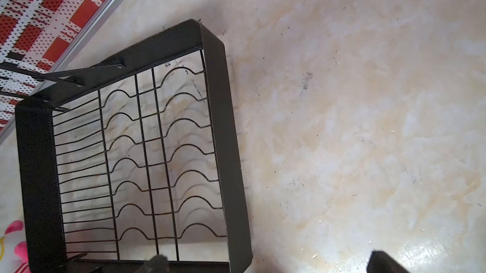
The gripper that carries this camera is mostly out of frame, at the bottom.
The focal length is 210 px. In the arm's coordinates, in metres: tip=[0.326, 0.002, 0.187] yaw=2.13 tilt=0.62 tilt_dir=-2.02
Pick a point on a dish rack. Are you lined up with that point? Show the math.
Dish rack: at (133, 189)
Going straight down, the gripper lands at: (318, 204)
Offset right in the picture ≈ -0.301 m
Offset up in the picture ≈ 0.004 m
Picture right, in the arm's axes = (cos(yaw), sin(yaw)) = (cos(2.13), sin(2.13)) = (-0.531, 0.848)
Picture up, in the arm's axes = (-sin(yaw), cos(yaw)) = (-0.848, -0.531)
Move = offset right × picture right + offset up × picture up = -0.301 × (-0.531, 0.848) + 0.004 × (-0.848, -0.531) = (0.156, -0.257) m
Goal = tip + move = (0.326, 0.002) + (0.156, -0.257) = (0.482, -0.255) m
Length of the move = √(0.156² + (-0.257)²) = 0.301 m
Lined up (within 0.02 m)? 0.301 ≥ 0.02, so no
